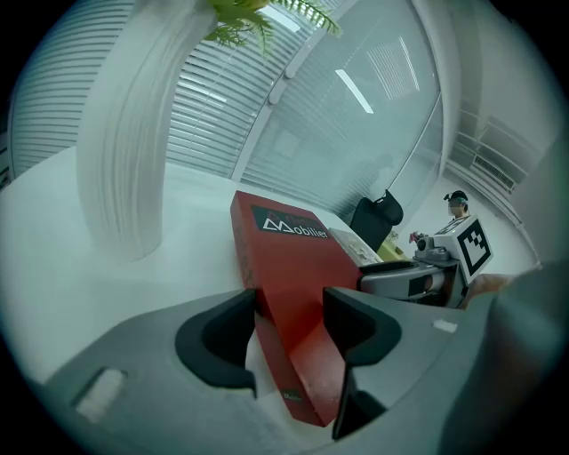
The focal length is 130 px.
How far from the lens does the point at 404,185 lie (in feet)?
3.482

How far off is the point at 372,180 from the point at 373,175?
3.9 cm

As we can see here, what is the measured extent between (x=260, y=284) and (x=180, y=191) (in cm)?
27.6

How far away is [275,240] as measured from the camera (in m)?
0.123

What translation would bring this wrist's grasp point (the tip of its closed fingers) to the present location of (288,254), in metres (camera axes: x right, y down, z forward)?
(-0.005, -0.028, 0.008)

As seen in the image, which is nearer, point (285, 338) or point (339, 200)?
point (285, 338)

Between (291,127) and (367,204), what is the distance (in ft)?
2.165

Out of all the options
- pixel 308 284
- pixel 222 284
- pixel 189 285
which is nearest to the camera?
pixel 308 284

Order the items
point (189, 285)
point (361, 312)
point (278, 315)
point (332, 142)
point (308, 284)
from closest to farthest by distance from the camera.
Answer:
point (361, 312)
point (278, 315)
point (308, 284)
point (189, 285)
point (332, 142)

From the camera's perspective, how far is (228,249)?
7.80 inches

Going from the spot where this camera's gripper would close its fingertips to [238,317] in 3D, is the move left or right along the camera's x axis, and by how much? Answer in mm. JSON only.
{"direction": "left", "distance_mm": 33}

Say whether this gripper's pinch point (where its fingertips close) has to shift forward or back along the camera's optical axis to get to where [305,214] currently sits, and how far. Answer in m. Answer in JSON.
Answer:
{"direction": "forward", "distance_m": 0.079}

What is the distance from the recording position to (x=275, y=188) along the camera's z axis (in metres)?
0.541

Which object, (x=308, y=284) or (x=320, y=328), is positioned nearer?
(x=320, y=328)

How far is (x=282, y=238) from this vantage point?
12.8cm

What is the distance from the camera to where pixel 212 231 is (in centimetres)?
20.8

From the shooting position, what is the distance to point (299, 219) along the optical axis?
0.544ft

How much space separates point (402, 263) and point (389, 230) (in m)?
1.034

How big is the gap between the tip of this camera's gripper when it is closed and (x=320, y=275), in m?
0.026

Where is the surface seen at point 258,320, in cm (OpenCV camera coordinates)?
(-2.0, 7.0, 8.6)

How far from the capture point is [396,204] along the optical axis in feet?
2.661

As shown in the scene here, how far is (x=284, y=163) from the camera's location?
48.8cm

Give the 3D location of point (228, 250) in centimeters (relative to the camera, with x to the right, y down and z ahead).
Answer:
(-8.9, 3.8, 19.7)

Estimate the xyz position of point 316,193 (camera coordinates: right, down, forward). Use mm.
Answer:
(153, -164, 655)

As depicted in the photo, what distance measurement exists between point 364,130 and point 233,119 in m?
0.599

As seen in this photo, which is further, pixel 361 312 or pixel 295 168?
pixel 295 168

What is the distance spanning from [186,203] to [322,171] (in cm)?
55.7
